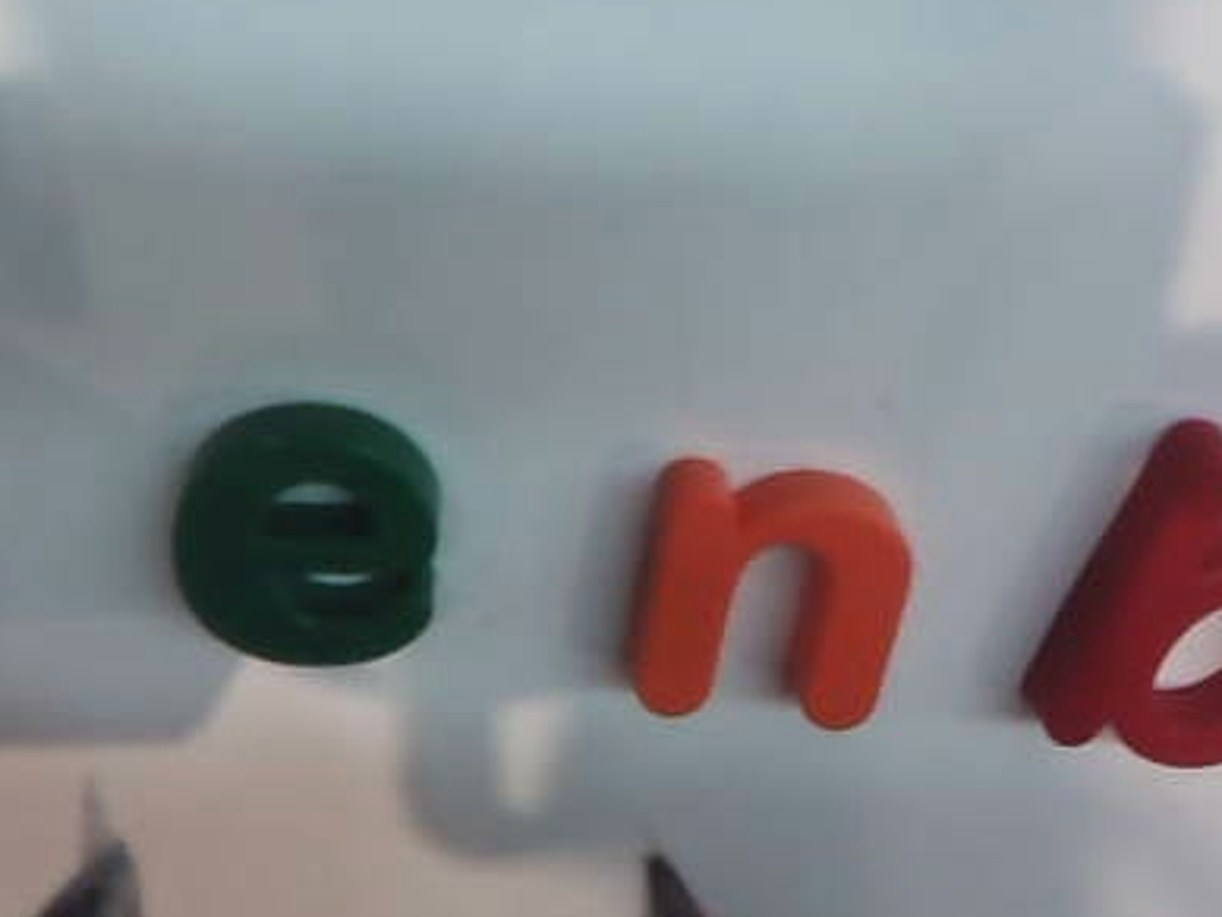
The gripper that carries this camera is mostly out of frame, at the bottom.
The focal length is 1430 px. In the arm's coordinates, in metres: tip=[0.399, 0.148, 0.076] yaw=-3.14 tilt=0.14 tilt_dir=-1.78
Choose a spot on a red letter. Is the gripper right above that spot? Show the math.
Red letter: pixel (1173, 562)
Spot straight below the gripper: (408, 617)
Error right in the picture ≈ 0.066 m
Error up in the picture ≈ 0.006 m
Picture right, in the arm's axes = (cos(yaw), sin(yaw)) = (cos(-3.14), sin(-3.14)) = (-1.000, -0.002)
Picture up, in the arm's axes = (-sin(yaw), cos(yaw)) = (0.002, -1.000)
Move = error right · picture right + error up · picture up = 0.066 · (-1.000, -0.002) + 0.006 · (0.002, -1.000) = (-0.066, -0.006) m
Target = tip + move = (0.399, 0.148) + (-0.066, -0.006) = (0.333, 0.142) m
Length of the move = √((-0.066)² + (-0.006)²) = 0.066 m
Lined up (within 0.02 m)? 0.066 ≥ 0.02, so no
